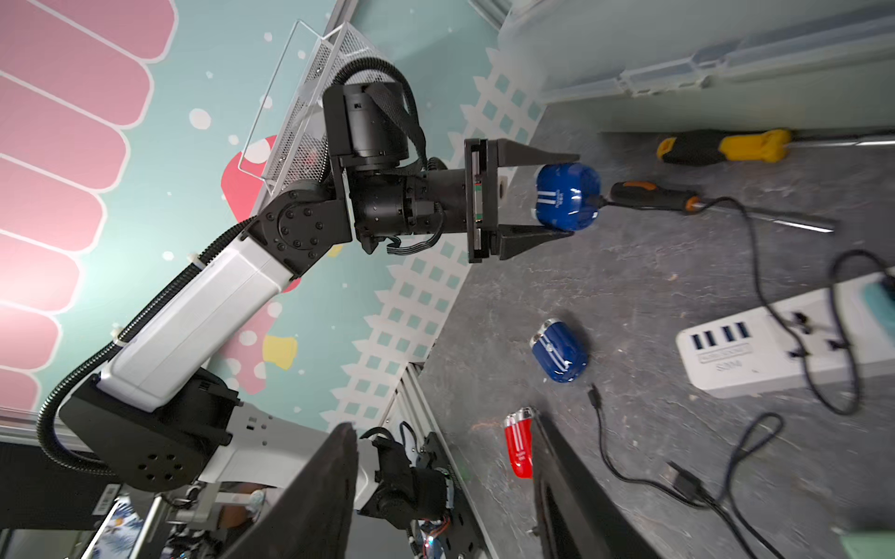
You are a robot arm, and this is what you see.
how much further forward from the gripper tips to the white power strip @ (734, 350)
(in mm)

Approximately 132mm.

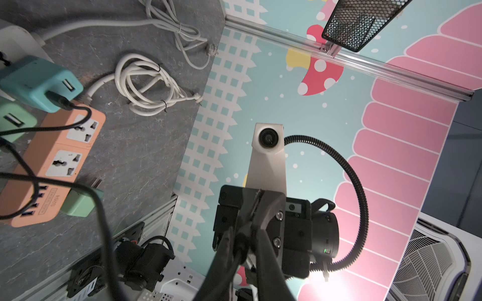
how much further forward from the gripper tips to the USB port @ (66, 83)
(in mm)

Approximately 114mm.

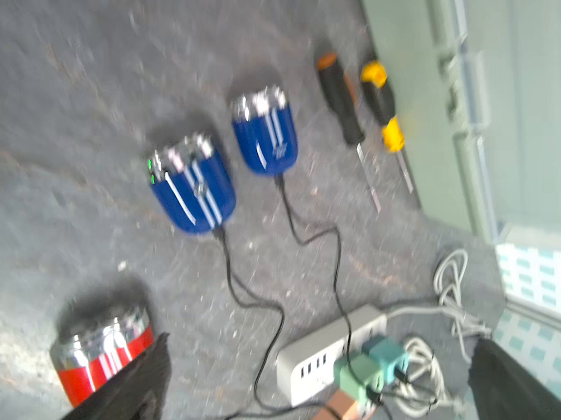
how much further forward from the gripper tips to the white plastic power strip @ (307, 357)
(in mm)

Approximately 156mm.

